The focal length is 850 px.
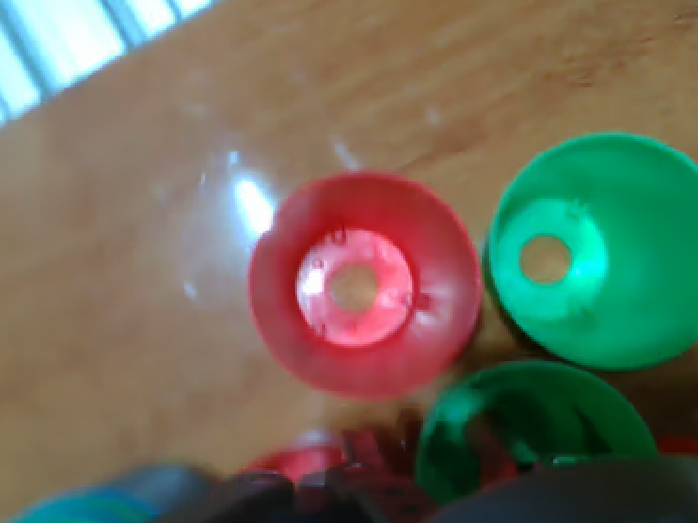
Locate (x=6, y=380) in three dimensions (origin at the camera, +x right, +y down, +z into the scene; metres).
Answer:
(-0.153, 0.053, 0.371)

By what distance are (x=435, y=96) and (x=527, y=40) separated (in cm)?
4.6

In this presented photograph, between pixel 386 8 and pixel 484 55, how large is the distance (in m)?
0.047

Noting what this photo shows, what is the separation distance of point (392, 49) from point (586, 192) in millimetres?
103

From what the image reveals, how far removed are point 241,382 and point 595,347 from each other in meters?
0.149

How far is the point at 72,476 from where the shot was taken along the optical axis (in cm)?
37.0

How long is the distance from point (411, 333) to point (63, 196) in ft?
0.543

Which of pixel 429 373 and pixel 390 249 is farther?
pixel 390 249

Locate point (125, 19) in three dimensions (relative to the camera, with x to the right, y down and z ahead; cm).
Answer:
(-10.1, -10.9, 37.6)

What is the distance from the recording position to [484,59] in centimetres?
37.4

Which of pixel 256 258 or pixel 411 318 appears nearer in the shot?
pixel 256 258

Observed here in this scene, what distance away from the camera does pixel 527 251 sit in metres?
0.372

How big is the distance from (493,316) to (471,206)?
49 millimetres

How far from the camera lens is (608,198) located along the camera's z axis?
34.6 cm

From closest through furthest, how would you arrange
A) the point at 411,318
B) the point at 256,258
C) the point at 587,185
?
the point at 256,258, the point at 587,185, the point at 411,318

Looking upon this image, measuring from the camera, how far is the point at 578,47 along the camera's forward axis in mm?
374

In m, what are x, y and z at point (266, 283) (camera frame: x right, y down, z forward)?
(-0.030, 0.008, 0.304)

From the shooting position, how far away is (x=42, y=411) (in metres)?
0.371

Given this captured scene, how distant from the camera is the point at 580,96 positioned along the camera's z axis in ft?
1.226

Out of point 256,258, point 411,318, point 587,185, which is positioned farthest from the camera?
point 411,318

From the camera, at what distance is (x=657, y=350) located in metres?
0.286

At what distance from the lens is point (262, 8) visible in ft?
1.230

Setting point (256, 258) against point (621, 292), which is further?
point (621, 292)
